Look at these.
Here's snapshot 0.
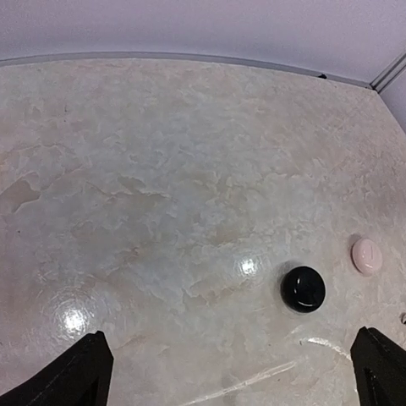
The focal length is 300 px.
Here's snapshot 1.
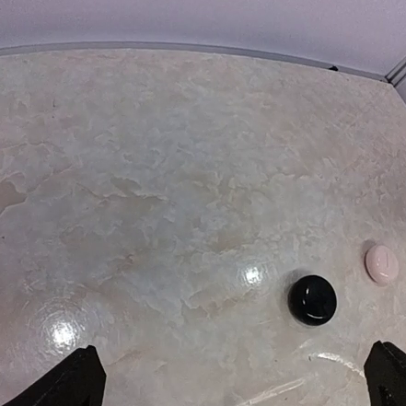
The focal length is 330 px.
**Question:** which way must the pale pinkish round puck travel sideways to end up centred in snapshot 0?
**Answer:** left

